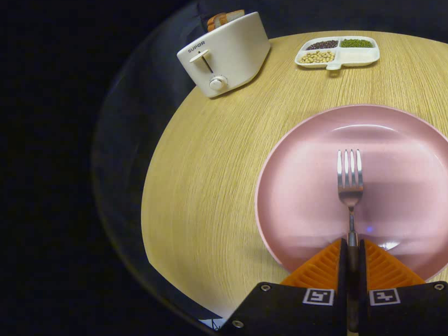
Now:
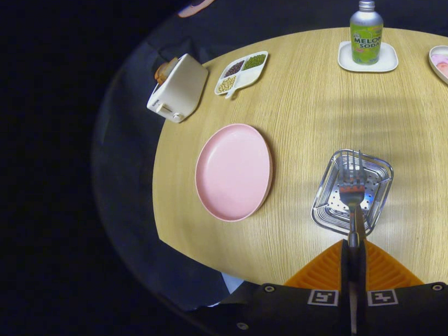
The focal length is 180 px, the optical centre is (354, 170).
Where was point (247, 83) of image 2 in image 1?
[358, 61]
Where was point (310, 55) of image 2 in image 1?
[430, 57]
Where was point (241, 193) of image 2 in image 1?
[388, 239]
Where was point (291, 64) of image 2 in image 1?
[414, 61]
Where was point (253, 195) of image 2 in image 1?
[420, 242]
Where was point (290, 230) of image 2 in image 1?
out of view
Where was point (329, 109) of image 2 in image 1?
out of view
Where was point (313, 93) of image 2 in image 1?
out of view
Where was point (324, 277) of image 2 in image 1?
on the gripper
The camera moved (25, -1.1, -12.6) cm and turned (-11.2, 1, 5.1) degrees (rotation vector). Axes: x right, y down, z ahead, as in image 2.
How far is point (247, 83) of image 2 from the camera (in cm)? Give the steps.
Same point in image 1: (358, 61)
Lens distortion: too large to triangulate
Depth ≈ 33.7 cm
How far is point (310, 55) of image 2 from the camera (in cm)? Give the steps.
Same point in image 1: (430, 57)
Lens distortion: too large to triangulate
Depth ≈ 36.3 cm
